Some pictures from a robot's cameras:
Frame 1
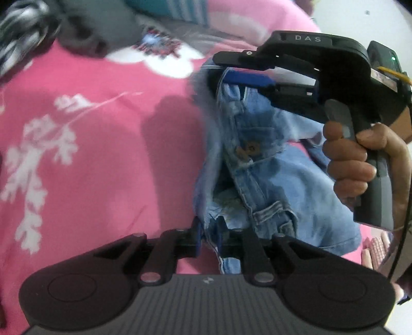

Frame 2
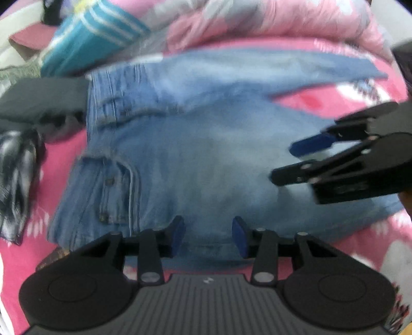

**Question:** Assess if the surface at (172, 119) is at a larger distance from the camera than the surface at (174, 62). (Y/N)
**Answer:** N

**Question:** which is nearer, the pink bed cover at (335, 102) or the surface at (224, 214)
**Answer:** the surface at (224, 214)

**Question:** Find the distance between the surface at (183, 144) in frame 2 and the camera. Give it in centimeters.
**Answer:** ~20.6 centimeters

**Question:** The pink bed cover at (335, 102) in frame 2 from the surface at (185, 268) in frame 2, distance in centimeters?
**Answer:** ~37.5 centimeters

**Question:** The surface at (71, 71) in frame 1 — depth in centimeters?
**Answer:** ~18.1 centimeters

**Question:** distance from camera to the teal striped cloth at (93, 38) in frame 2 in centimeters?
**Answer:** ~28.2 centimeters

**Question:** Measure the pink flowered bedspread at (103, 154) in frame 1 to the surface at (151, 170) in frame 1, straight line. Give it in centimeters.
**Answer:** ~5.3 centimeters

